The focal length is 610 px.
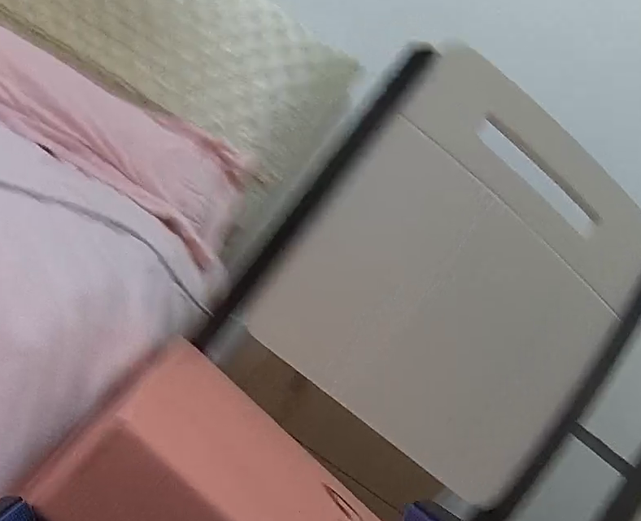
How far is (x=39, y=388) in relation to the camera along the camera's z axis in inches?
8.48

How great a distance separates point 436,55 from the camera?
529 millimetres

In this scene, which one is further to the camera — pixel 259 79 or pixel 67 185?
pixel 259 79

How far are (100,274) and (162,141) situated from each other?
568mm

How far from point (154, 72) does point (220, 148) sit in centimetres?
22.1

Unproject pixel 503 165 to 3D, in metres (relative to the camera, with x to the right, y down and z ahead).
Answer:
(0.166, -0.089, 0.533)

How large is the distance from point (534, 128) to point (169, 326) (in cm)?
37.6

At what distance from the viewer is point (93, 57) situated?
1.14 metres

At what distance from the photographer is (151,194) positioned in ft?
2.69

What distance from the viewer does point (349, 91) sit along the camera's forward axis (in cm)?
127.2

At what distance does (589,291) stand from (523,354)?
9.3 centimetres

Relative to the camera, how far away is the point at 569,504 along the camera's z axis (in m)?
1.19

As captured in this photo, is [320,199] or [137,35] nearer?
[320,199]

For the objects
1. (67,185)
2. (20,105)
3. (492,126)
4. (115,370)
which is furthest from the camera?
(20,105)

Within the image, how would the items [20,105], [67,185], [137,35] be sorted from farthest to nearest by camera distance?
[137,35] > [20,105] > [67,185]

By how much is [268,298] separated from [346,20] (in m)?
1.02

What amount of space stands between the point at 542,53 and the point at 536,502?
105.1 cm

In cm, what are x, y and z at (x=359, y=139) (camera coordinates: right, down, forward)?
(3.4, -10.3, 51.2)

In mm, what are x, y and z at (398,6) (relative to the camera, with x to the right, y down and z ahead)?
(201, -601, 1348)

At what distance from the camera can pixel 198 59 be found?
1.20 metres

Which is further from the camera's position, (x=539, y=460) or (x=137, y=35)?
(x=137, y=35)

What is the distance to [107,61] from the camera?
1.15 m

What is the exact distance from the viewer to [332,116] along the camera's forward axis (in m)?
1.27
